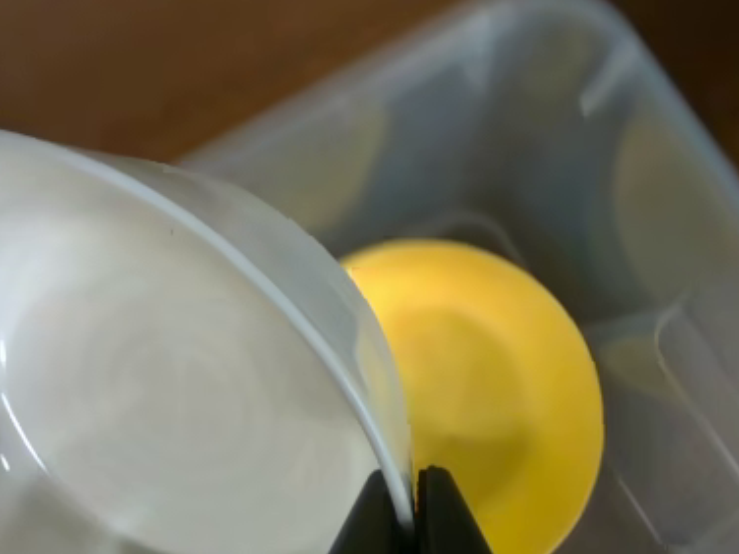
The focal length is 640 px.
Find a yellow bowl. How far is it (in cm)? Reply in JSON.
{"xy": [494, 393], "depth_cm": 25.2}
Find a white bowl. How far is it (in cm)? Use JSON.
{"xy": [81, 374], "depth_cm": 13.0}
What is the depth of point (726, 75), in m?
0.314
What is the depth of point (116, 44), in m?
0.307
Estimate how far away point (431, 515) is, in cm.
7.6
